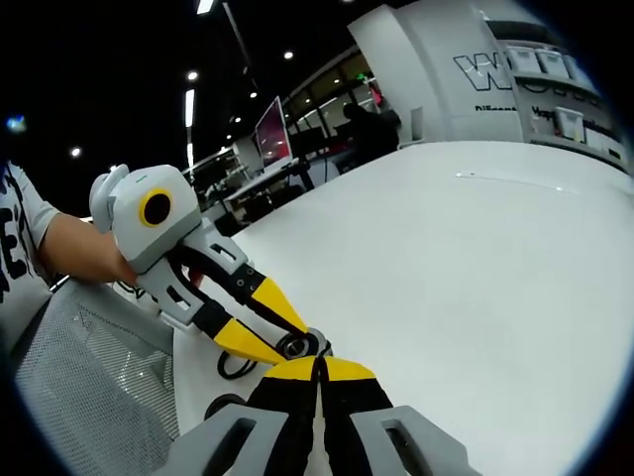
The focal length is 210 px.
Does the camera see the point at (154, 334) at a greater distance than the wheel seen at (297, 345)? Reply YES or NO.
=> YES
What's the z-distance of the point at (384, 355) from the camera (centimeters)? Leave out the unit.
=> 12.5
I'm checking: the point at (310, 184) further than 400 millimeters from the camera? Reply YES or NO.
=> YES
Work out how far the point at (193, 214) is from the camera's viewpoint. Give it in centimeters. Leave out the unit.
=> 14.7
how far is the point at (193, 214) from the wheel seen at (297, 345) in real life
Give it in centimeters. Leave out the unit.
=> 13.0
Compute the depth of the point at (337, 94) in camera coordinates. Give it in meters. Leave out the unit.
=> 2.646
